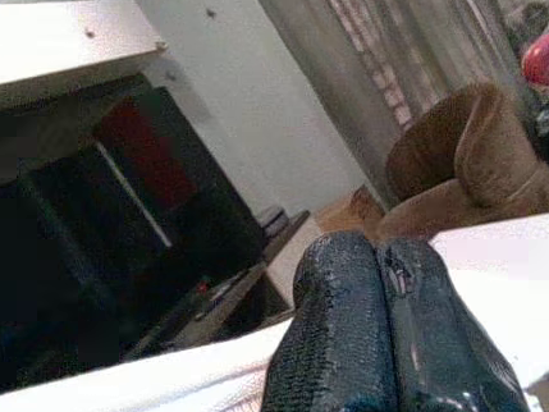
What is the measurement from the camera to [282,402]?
0.197ft

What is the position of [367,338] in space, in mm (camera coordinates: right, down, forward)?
(12, 17, 64)

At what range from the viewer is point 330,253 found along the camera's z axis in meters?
0.085

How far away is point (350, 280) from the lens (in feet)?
0.247

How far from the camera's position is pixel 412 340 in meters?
0.064

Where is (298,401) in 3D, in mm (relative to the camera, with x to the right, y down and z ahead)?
(3, 22, 58)

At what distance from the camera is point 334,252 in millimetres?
85

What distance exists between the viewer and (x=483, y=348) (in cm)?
6.2

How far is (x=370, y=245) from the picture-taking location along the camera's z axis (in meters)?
0.090

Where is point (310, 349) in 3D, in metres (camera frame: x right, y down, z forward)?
(0.005, 0.018, 0.063)

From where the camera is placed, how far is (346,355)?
0.061m

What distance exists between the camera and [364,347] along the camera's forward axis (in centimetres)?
6.2
